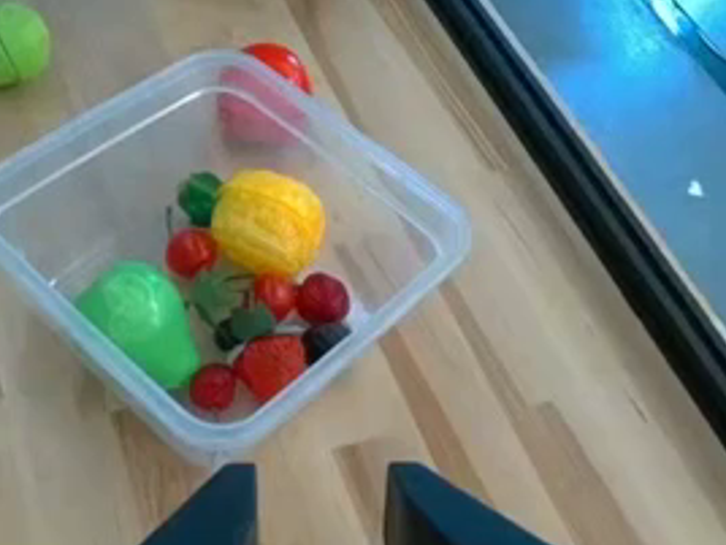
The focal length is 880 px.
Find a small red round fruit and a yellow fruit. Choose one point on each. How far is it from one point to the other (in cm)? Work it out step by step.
Small red round fruit: at (212, 383), depth ≈ 38.6 cm
Yellow fruit: at (266, 226), depth ≈ 41.2 cm
Difference across the image ≈ 7.7 cm
Depth difference = 41.2 − 38.6 = 2.6 cm
Distance = √(difference across the image² + depth difference²) = √(7.7² + 2.6²) = 8.1 cm
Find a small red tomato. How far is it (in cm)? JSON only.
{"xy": [188, 248], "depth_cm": 41.7}
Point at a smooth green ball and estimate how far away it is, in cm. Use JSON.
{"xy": [1, 39], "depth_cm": 48.4}
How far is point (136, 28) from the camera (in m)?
0.553
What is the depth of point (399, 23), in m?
0.587
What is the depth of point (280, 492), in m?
0.389
